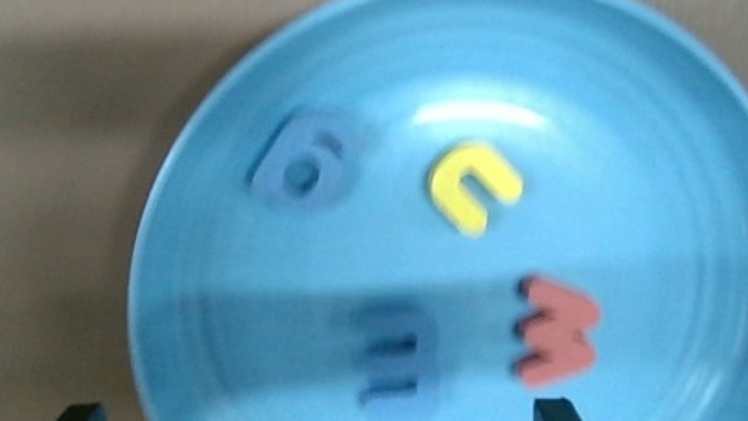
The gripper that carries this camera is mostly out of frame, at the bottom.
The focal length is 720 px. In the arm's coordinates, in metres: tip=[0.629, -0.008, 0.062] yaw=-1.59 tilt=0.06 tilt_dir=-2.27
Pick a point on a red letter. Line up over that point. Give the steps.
Red letter: pixel (558, 330)
Spot straight below the gripper: (323, 311)
Offset right in the image ~ 0.072 m
Offset up in the image ~ -0.007 m
Image right, in the arm's axes = (cos(yaw), sin(yaw)) = (cos(-1.59), sin(-1.59)) = (-0.019, -1.000)
Image up, in the arm's axes = (-sin(yaw), cos(yaw)) = (1.000, -0.019)
Move = offset right * image right + offset up * image up = 0.072 * (-0.019, -1.000) + (-0.007) * (1.000, -0.019) = (-0.008, -0.072) m
Target = tip + move = (0.629, -0.008) + (-0.008, -0.072) = (0.621, -0.080) m
Distance to move = sqrt((-0.008)**2 + (-0.072)**2) = 0.072 m
Already lined up (within 0.02 m)? 0.072 >= 0.02, so no
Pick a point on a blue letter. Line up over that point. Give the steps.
Blue letter: pixel (306, 161)
Spot straight below the gripper: (323, 311)
Offset right in the image ~ -0.004 m
Offset up in the image ~ 0.048 m
Image right, in the arm's axes = (cos(yaw), sin(yaw)) = (cos(-1.59), sin(-1.59)) = (-0.019, -1.000)
Image up, in the arm's axes = (-sin(yaw), cos(yaw)) = (1.000, -0.019)
Move = offset right * image right + offset up * image up = -0.004 * (-0.019, -1.000) + 0.048 * (1.000, -0.019) = (0.048, 0.003) m
Target = tip + move = (0.629, -0.008) + (0.048, 0.003) = (0.677, -0.005) m
Distance to move = sqrt(0.048**2 + 0.003**2) = 0.048 m
Already lined up (within 0.02 m)? 0.048 >= 0.02, so no
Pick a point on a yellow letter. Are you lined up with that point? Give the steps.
Yellow letter: pixel (450, 177)
Spot straight below the gripper: (323, 311)
Offset right in the image ~ 0.038 m
Offset up in the image ~ 0.043 m
Image right, in the arm's axes = (cos(yaw), sin(yaw)) = (cos(-1.59), sin(-1.59)) = (-0.019, -1.000)
Image up, in the arm's axes = (-sin(yaw), cos(yaw)) = (1.000, -0.019)
Move = offset right * image right + offset up * image up = 0.038 * (-0.019, -1.000) + 0.043 * (1.000, -0.019) = (0.042, -0.039) m
Target = tip + move = (0.629, -0.008) + (0.042, -0.039) = (0.671, -0.047) m
Distance to move = sqrt(0.042**2 + (-0.039)**2) = 0.057 m
Lined up (within 0.02 m)? 0.057 >= 0.02, so no
